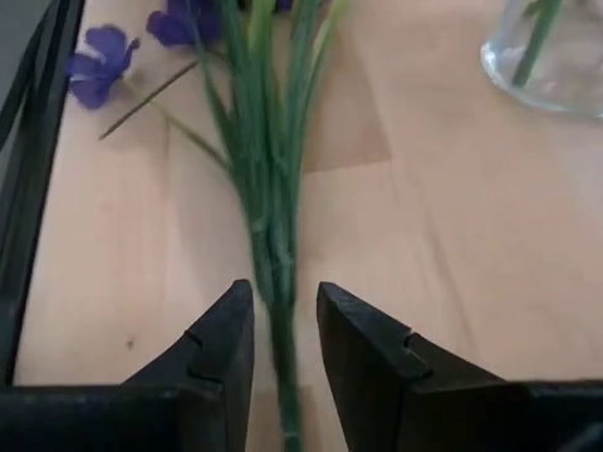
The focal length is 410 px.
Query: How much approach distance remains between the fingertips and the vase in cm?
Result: Roughly 7 cm.
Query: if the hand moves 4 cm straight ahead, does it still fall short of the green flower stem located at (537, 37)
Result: Yes
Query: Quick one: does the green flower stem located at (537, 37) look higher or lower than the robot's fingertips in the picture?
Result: In the picture, the green flower stem located at (537, 37) appears higher than the robot's fingertips.
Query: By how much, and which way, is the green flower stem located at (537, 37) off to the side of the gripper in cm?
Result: 9 cm right.
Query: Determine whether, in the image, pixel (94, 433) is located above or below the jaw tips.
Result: Pixel (94, 433) appears below the jaw tips in the image.
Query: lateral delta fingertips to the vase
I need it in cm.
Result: From here, 10 cm right.
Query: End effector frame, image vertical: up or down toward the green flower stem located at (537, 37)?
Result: I'd say up.
